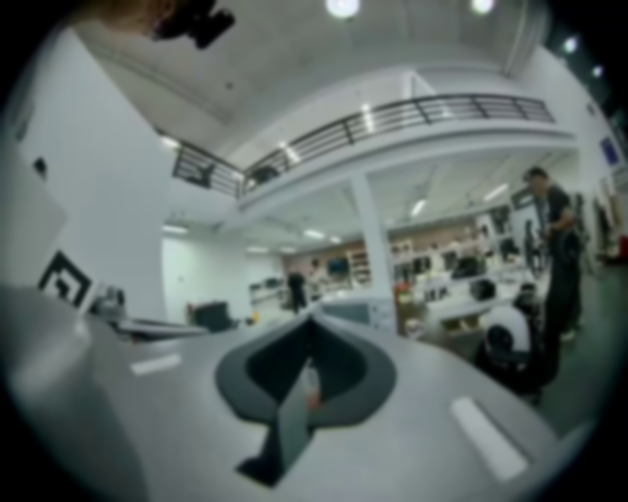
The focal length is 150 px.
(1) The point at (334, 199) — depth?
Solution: 3.00 m
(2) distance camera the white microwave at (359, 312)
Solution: 0.79 m
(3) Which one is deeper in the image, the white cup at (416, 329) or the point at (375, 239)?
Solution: the point at (375, 239)
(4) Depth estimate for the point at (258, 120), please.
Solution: 2.78 m
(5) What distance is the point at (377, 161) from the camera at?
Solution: 1.66 m
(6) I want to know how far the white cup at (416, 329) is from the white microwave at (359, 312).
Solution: 0.32 m
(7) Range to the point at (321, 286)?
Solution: 3.15 m
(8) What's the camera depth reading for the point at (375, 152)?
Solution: 1.67 m
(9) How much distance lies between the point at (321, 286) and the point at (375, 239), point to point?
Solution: 1.84 m
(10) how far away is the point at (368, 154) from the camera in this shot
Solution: 1.71 m
